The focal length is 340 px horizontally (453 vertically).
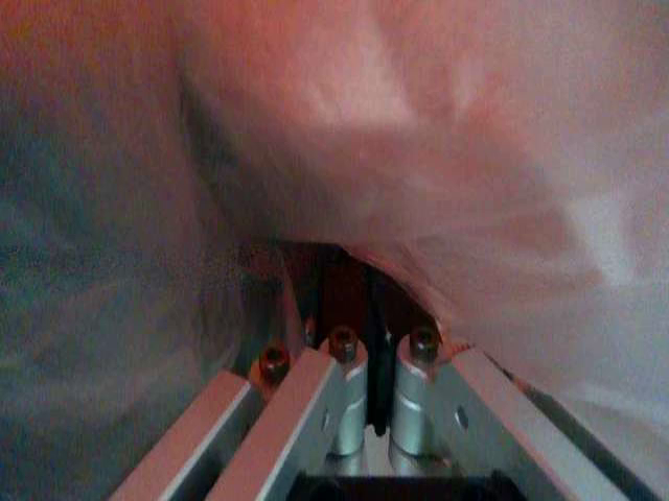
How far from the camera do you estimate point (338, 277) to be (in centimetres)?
11.9

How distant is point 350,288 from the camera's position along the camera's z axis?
114mm
